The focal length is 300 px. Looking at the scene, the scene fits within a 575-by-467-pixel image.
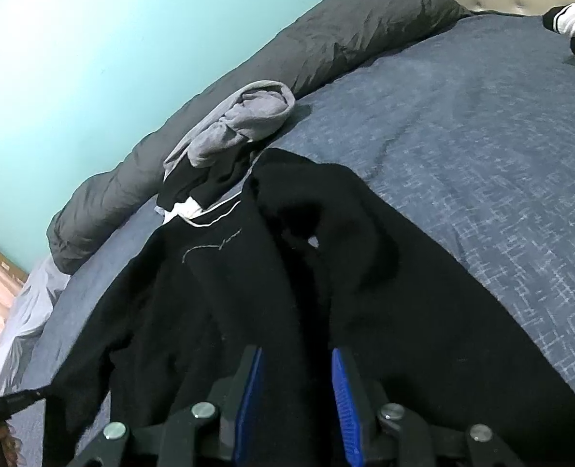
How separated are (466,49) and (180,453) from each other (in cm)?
76.9

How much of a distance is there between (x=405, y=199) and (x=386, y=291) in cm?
11.4

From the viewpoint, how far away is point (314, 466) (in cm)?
11.1

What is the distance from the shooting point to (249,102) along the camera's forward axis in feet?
2.26

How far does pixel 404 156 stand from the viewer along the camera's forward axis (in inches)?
12.56

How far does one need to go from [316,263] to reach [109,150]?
1.31m

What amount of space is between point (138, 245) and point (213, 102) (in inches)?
19.16

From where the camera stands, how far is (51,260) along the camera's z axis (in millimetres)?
1109

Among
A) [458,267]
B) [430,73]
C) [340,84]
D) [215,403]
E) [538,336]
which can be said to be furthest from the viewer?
[340,84]

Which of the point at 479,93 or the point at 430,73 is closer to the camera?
the point at 479,93

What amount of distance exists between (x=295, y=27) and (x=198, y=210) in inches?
27.69

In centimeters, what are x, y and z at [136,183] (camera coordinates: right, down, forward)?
(-51.5, -18.6, 91.5)

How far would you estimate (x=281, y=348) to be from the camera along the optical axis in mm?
174

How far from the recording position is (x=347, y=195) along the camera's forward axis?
0.844 feet

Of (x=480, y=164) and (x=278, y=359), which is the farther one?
(x=480, y=164)

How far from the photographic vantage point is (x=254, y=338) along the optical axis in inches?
7.43

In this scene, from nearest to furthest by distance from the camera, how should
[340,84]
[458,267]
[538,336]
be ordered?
[538,336], [458,267], [340,84]

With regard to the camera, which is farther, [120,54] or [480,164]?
[120,54]

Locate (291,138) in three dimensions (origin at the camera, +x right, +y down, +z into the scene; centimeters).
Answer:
(0.6, -19.8, 59.7)

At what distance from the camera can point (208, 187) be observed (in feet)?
1.92

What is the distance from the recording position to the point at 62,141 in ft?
3.57

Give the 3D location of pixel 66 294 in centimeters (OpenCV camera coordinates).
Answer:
(-90.8, 20.7, 94.6)

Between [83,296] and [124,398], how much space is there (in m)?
0.65
